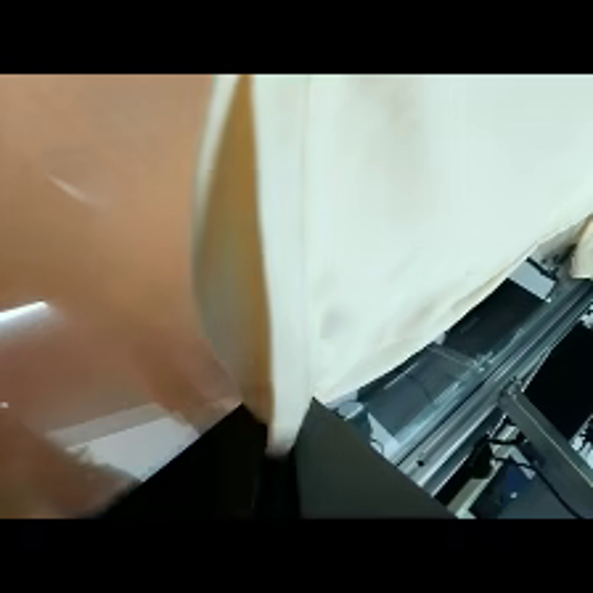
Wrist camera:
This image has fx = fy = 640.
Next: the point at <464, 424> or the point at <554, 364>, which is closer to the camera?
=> The point at <464, 424>.
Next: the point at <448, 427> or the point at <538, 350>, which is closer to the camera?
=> The point at <448, 427>.
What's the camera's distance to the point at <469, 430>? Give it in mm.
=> About 556 mm.
